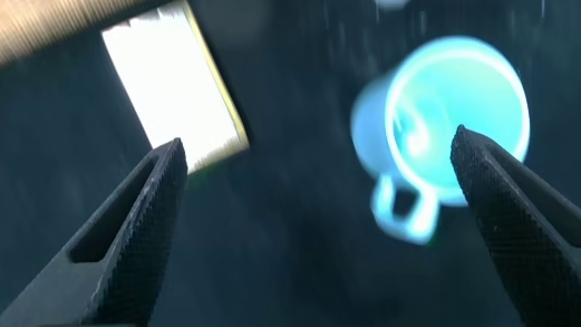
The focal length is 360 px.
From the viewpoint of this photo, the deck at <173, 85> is 244 millimeters away.
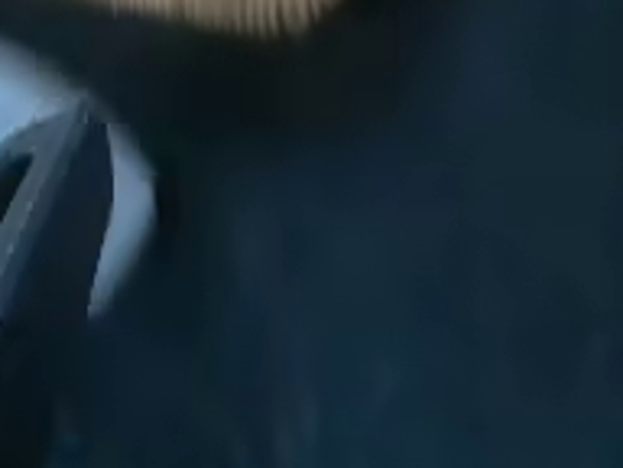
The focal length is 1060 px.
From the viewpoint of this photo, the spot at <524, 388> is 237 millimeters away.
